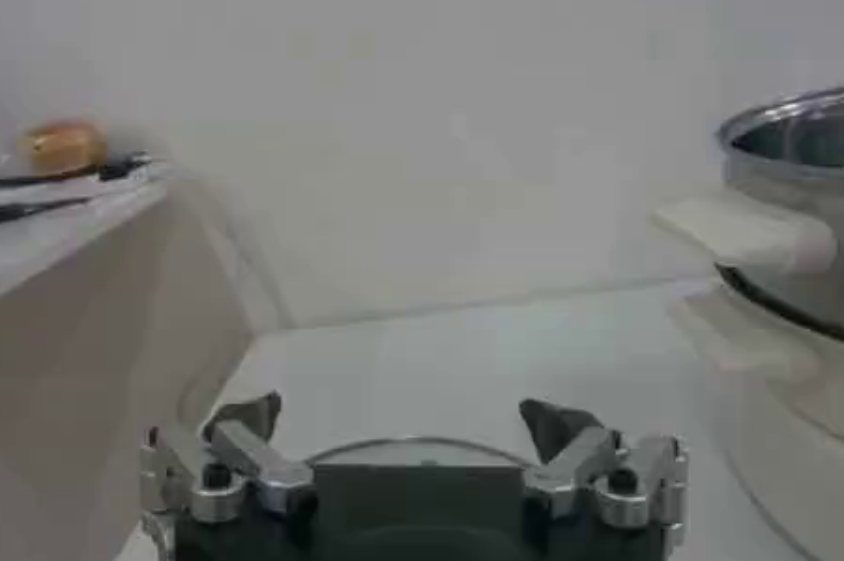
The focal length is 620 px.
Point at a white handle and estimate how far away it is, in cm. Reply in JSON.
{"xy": [753, 234], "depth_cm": 27.2}
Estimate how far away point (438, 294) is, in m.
0.727
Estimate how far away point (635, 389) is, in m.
0.513
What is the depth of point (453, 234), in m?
0.700
